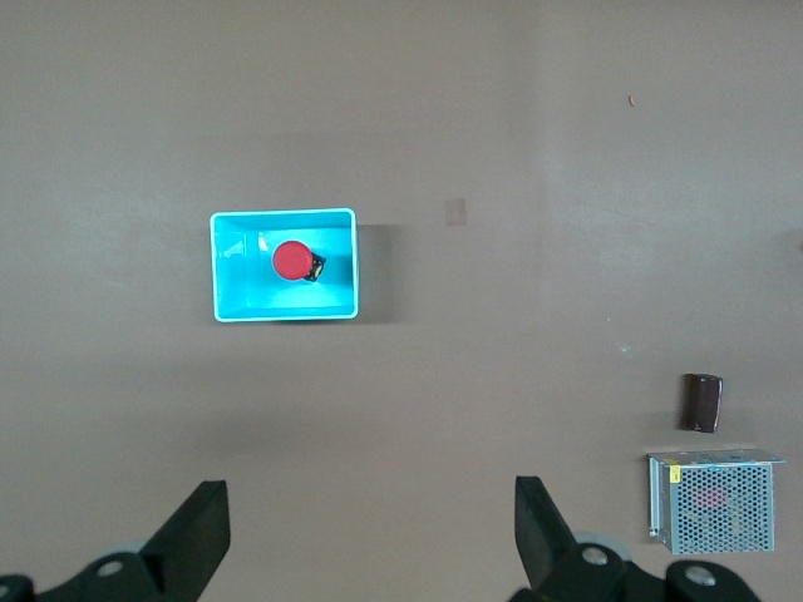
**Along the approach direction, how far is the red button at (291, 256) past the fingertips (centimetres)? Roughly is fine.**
32cm

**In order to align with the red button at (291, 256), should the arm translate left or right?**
left

